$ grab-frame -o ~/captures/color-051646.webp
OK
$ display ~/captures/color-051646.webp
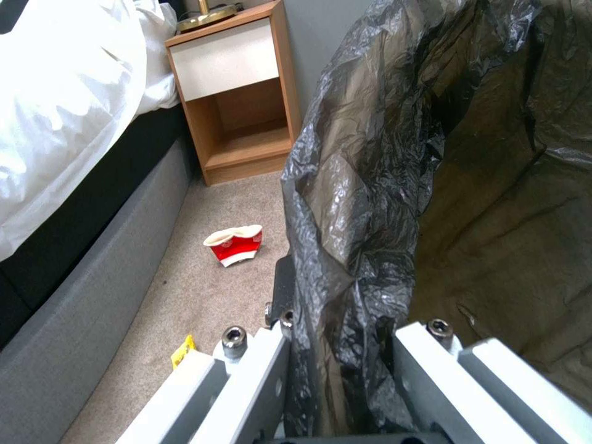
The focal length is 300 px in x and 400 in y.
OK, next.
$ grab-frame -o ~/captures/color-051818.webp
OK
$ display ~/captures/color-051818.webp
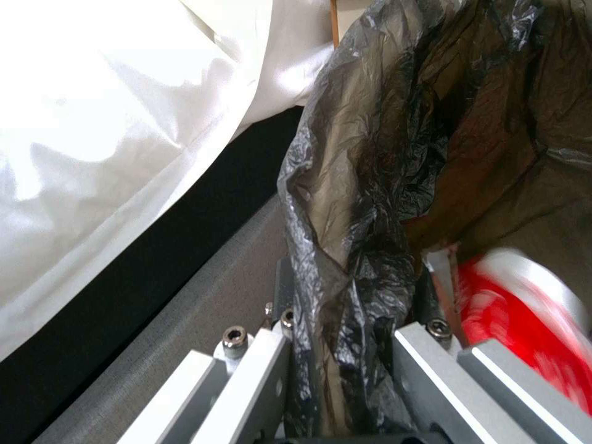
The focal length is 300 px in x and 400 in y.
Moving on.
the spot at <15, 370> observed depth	32.6 cm
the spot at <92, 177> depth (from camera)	30.7 cm
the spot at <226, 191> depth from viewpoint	52.2 cm
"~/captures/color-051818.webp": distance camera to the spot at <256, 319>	62.5 cm
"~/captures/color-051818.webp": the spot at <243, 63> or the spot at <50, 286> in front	The spot at <50, 286>
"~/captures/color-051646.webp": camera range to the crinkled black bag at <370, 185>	12.0 cm
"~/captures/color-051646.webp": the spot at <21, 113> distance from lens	53.9 cm
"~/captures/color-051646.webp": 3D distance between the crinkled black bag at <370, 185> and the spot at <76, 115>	72.1 cm
